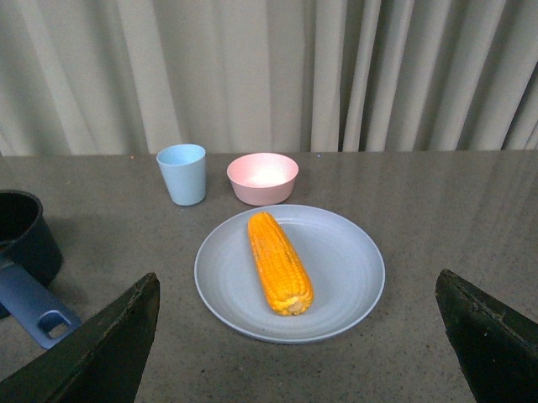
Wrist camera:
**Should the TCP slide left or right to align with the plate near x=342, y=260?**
right

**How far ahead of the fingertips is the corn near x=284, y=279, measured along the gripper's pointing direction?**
roughly 19.2 centimetres

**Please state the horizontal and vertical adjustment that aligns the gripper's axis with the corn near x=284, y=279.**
0.8 centimetres to the right / 17.5 centimetres down

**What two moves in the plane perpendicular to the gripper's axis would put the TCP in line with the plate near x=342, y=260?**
8.7 centimetres to the right / 21.2 centimetres down

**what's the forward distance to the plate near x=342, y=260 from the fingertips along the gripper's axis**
roughly 26.7 centimetres

